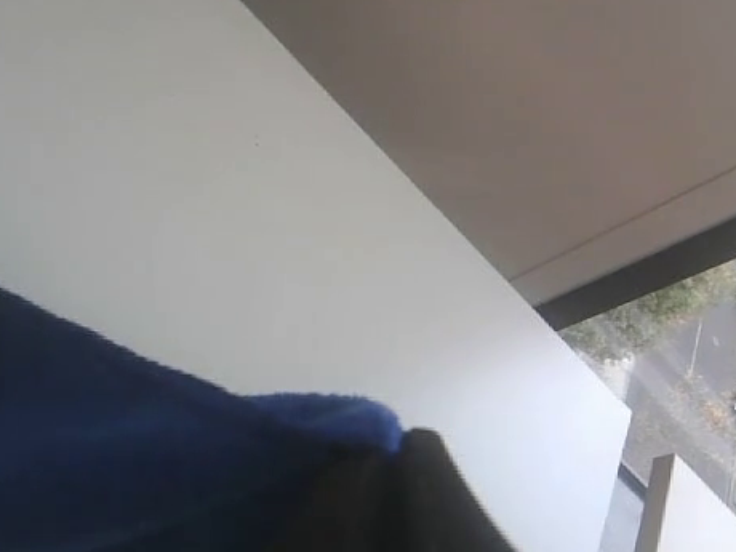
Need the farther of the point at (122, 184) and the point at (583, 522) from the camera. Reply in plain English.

The point at (583, 522) is further away.

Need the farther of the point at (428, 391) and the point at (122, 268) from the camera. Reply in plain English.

The point at (428, 391) is further away.

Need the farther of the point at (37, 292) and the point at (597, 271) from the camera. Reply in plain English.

The point at (597, 271) is further away.

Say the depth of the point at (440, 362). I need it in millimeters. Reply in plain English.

The point at (440, 362) sits about 605 mm away.

